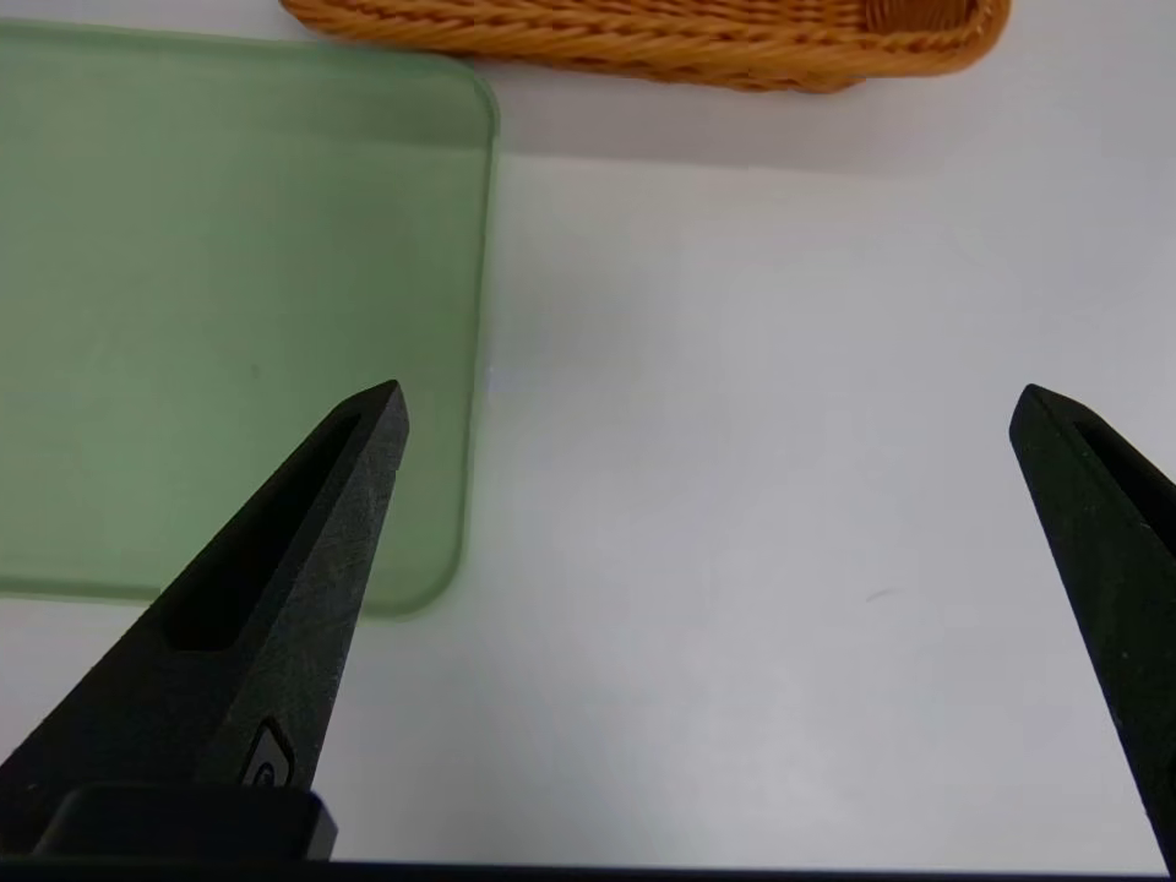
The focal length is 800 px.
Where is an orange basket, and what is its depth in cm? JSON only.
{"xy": [742, 44], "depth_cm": 30.6}
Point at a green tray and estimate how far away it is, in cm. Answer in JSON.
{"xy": [165, 216], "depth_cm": 38.0}
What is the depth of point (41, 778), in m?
0.060
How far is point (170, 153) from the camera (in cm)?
38.2
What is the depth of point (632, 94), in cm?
39.7
